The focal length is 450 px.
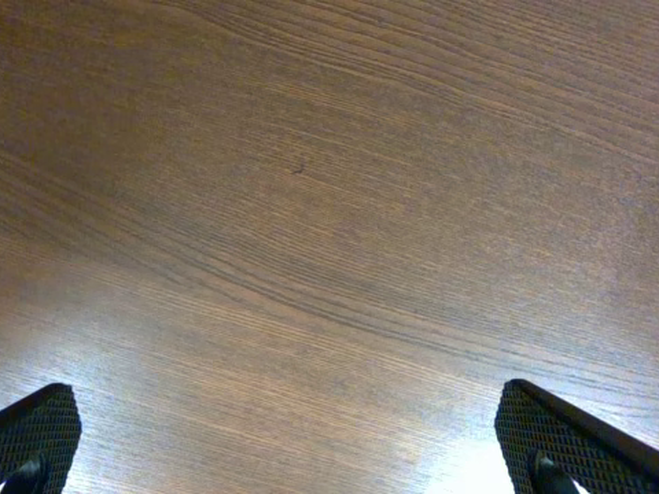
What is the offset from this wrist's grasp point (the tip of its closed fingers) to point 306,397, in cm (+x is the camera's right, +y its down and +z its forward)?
(-0.8, 7.7, 23.4)

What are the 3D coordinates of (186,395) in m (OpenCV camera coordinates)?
(-0.108, 0.112, 0.327)

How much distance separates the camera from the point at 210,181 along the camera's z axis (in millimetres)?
298

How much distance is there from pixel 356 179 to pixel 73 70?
0.203 m

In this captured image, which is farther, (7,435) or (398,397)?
(398,397)

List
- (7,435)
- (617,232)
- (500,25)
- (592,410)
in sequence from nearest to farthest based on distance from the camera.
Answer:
(7,435) → (500,25) → (617,232) → (592,410)

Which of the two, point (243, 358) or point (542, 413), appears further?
point (243, 358)

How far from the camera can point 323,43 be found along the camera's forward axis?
11.21 inches

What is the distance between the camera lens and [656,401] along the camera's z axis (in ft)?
1.100

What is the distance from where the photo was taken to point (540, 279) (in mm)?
317

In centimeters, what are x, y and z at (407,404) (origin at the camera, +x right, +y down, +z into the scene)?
(5.6, 11.5, 33.2)

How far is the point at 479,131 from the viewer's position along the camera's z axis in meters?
0.297

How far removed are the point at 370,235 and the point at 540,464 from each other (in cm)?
22.8

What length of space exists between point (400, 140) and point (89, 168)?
8.34 inches

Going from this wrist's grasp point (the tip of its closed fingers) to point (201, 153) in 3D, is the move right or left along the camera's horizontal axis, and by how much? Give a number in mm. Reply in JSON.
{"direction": "left", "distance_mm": 78}

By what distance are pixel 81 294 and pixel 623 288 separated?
0.381m

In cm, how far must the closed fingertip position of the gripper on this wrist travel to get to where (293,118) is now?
23.1

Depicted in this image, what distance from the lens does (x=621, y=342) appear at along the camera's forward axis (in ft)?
1.071

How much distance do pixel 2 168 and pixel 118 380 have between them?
0.175 meters

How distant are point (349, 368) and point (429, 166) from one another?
0.499ft

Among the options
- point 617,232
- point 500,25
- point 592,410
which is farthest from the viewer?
point 592,410

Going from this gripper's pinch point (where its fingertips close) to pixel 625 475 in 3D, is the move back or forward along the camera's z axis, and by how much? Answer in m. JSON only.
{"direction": "back", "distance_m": 0.030}

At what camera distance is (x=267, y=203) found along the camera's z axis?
0.302 meters

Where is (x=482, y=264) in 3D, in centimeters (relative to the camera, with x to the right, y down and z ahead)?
(10.3, 1.2, 31.4)

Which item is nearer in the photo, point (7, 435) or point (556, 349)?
point (7, 435)

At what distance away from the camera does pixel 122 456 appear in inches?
13.18

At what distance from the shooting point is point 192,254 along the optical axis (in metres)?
0.307
